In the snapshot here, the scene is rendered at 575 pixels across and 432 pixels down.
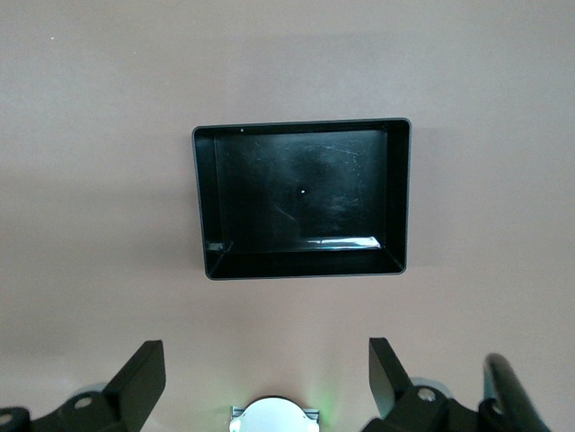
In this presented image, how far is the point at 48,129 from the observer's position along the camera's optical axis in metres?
0.606

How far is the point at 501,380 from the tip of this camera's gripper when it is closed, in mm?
131

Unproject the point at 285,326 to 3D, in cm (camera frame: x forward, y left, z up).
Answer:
(68.4, 0.9, -21.4)

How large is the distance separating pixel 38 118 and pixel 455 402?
28.93 inches

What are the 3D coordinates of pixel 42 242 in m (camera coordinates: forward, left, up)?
(0.654, 0.469, -0.048)

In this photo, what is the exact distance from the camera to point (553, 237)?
0.632 metres

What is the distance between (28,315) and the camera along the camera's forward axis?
69.0 cm

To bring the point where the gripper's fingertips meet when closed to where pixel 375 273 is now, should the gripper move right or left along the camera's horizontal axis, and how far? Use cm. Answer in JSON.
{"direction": "right", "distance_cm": 14.7}

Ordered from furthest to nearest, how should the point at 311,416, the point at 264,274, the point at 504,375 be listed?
the point at 311,416, the point at 264,274, the point at 504,375

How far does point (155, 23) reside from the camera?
566 millimetres

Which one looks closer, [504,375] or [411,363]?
[504,375]

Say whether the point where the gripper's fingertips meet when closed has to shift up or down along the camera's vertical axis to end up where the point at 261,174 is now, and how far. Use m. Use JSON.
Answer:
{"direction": "up", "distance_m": 0.136}

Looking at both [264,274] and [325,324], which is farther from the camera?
[325,324]

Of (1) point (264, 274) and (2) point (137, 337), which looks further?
(2) point (137, 337)

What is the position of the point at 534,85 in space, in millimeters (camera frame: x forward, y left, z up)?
(575, -408, 220)

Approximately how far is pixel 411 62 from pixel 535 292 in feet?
1.595

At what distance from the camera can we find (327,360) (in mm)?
700

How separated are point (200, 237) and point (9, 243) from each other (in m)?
0.369

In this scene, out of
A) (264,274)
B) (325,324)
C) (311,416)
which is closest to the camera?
(264,274)

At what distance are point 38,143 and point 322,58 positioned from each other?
520mm

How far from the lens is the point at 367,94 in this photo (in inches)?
23.03

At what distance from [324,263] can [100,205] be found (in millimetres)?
423

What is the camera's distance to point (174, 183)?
2.049ft

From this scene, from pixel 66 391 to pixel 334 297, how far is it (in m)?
0.601

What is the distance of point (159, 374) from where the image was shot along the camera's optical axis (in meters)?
0.145

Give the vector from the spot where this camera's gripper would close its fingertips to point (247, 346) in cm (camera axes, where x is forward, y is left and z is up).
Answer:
(53.2, 7.4, -19.8)

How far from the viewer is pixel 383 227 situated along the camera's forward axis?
0.634m
